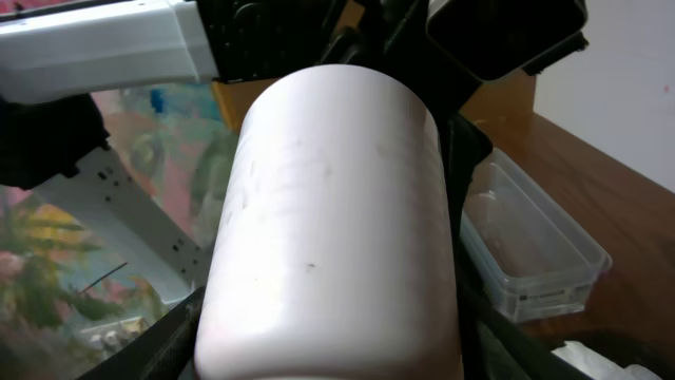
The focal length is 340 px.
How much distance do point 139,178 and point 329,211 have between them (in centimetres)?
103.6

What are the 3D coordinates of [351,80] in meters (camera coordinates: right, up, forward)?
(0.005, 0.029, 0.094)

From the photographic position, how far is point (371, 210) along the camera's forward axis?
3.01 inches

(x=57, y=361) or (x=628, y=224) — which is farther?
(x=57, y=361)

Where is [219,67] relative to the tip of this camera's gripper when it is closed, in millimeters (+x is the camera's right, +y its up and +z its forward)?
(-72, 112, 122)

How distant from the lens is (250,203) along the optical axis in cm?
8.3

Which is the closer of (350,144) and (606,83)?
(350,144)

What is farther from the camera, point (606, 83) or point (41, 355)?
point (41, 355)

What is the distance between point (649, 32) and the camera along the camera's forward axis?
1.881 feet

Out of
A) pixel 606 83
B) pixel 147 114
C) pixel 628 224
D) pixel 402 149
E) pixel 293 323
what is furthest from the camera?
pixel 147 114

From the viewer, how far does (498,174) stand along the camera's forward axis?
667mm

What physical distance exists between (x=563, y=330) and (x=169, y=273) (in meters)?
0.493

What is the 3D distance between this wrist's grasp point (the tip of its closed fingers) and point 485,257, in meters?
0.442

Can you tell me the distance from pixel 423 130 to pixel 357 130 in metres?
0.024

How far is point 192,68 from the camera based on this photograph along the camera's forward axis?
0.221 meters

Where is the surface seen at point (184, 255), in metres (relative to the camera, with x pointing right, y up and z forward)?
(-0.178, -0.080, 0.404)

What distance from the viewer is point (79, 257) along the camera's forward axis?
1080 millimetres

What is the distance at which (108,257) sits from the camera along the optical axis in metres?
1.098

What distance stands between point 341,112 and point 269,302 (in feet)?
0.160

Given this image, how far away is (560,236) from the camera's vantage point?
489mm

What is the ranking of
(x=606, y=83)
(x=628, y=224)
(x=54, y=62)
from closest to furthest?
(x=54, y=62) < (x=628, y=224) < (x=606, y=83)

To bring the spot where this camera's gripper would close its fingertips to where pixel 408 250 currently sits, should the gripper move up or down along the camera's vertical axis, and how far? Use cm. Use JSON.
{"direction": "up", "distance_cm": 2.1}

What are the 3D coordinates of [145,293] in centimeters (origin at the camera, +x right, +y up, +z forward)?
(-66.9, -37.3, 120.1)

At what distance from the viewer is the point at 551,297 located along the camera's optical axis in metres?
0.426

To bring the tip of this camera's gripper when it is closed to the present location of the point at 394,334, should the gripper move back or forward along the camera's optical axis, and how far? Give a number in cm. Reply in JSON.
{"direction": "back", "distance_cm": 2.8}

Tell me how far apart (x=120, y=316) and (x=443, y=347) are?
1.494m

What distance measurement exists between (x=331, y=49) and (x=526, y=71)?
3.28 inches
